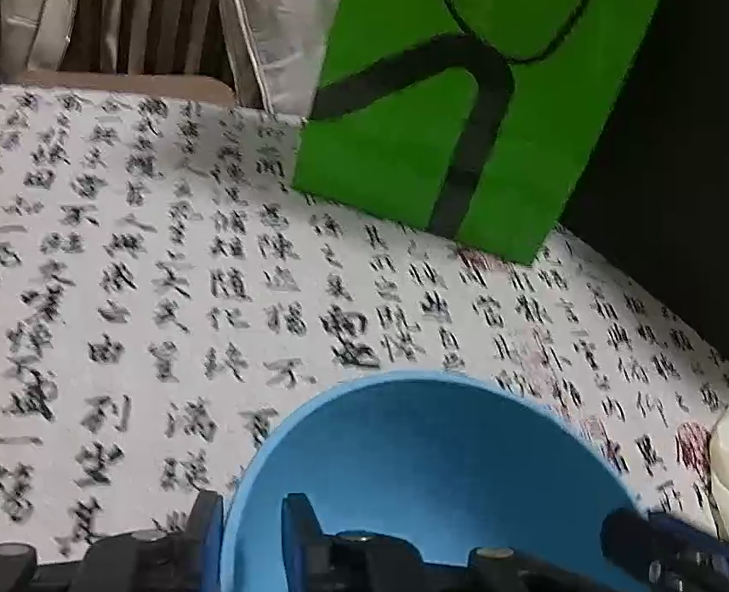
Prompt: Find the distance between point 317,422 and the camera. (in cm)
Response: 20 centimetres

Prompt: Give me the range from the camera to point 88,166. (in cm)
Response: 38 centimetres

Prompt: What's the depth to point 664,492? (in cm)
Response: 32 centimetres

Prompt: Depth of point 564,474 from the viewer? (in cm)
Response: 22 centimetres

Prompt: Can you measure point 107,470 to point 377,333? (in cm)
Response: 16 centimetres

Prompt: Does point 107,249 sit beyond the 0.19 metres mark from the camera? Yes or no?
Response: Yes

